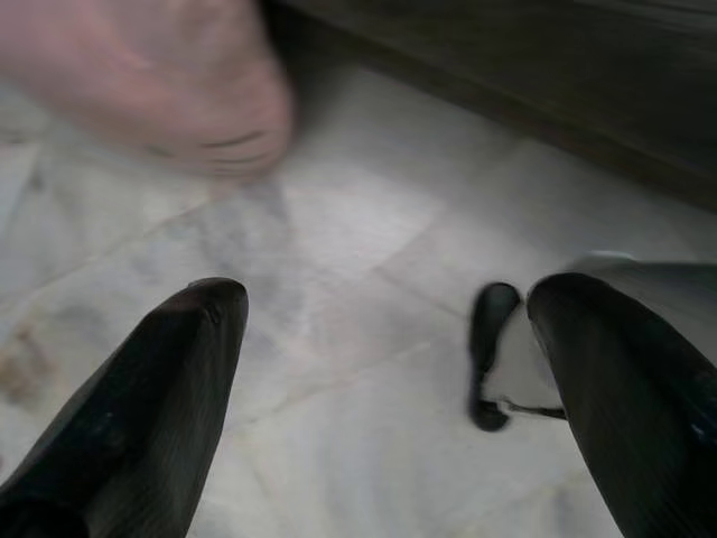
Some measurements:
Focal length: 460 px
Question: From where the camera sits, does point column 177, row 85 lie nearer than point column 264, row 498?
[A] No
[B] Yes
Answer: [B]

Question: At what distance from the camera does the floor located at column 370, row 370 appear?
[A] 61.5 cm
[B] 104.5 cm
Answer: [A]

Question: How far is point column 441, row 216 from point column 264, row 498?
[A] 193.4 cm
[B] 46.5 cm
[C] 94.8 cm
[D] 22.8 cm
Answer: [B]

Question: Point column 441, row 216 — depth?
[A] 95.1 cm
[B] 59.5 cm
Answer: [B]

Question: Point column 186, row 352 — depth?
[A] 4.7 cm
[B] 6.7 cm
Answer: [B]

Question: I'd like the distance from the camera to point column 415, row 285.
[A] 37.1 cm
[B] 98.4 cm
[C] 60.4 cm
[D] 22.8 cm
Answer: [C]

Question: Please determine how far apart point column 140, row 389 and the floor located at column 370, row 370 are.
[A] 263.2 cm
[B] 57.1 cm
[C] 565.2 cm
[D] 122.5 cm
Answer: [B]

